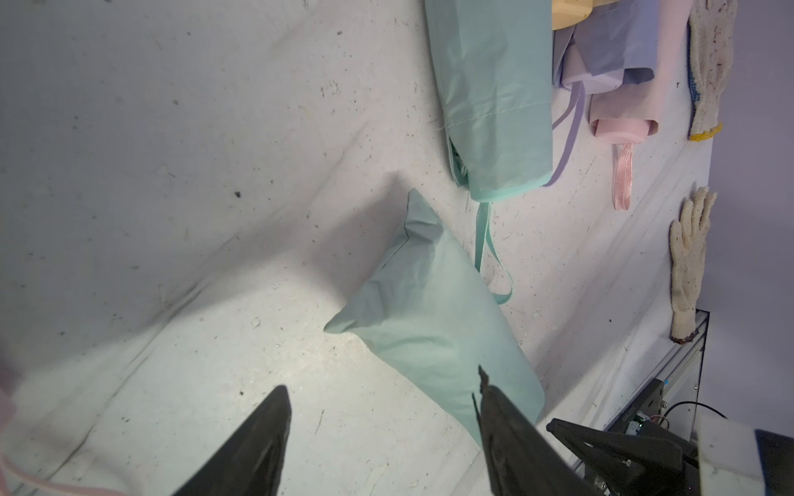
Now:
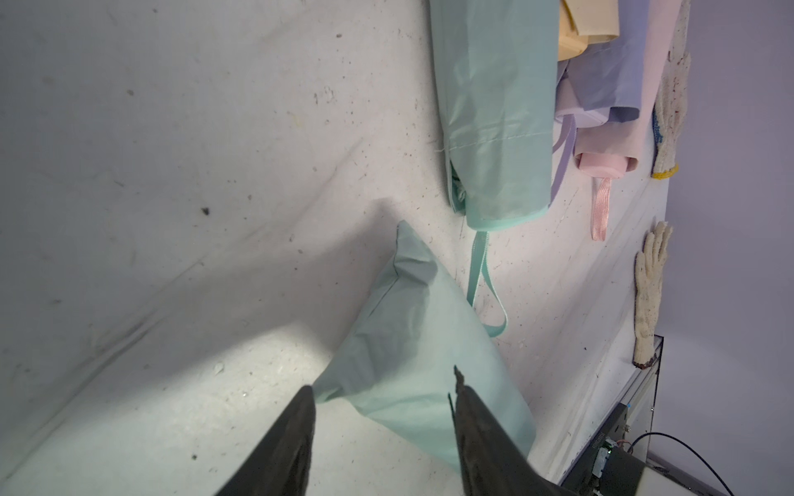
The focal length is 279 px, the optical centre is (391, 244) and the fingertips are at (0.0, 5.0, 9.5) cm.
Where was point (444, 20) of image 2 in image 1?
[436, 5]
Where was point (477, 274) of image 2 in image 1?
[482, 243]
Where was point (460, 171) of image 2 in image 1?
[458, 146]
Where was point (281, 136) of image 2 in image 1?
[295, 127]
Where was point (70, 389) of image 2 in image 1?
[149, 333]
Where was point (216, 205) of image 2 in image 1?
[246, 189]
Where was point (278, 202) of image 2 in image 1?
[295, 184]
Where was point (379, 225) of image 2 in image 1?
[385, 201]
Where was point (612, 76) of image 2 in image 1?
[620, 37]
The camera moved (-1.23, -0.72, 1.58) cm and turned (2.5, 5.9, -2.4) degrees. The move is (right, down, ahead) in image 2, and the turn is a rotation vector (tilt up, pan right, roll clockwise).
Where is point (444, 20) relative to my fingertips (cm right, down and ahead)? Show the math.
Same point in image 1: (436, 5)
Lens distortion: small
Corrected for the turn = (436, 5) rotated by (-2.5, -5.9, 2.4) degrees = (415, 30)
Parallax in x = 415 − 444 = -29 px
Pixels from centre = 415 − 391 = 24 px
Depth = (focal length × move right − pixels from centre × move ahead) / parallax = (279 × (-1.23) − 24 × 1.58) / (-29) = (-343.17 − 37.92) / (-29) = -381.09 / (-29) = 13.1 cm
Right of the camera ≈ 2.5 cm
Down from the camera ≈ -9.9 cm
Offset = (right, down, depth) − fingertips = (2.5, -9.9, 13.1) − (0.0, 5.0, 9.5) = (2.5, -14.9, 3.6) cm
Between the fingers? no
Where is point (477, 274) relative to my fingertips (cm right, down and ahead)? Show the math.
Same point in image 1: (482, 243)
Lens distortion: small
Corrected for the turn = (482, 243) rotated by (-2.5, -5.9, 2.4) degrees = (451, 258)
Parallax in x = 451 − 477 = -26 px
Pixels from centre = 451 − 391 = 60 px
Depth = (focal length × move right − pixels from centre × move ahead) / parallax = (279 × (-1.23) − 60 × 1.58) / (-26) = (-343.17 − 94.8) / (-26) = -437.97 / (-26) = 16.8 cm
Right of the camera = (x − centre x) × depth / focal length = (477 − 391) × 16.8 / 279 = 5.2 cm
Down from the camera = (y − centre y) × depth / focal length = (274 − 244) × 16.8 / 279 = 1.8 cm
Offset = (right, down, depth) − fingertips = (5.2, 1.8, 16.8) − (0.0, 5.0, 9.5) = (5.2, -3.2, 7.3) cm
Between the fingers? no
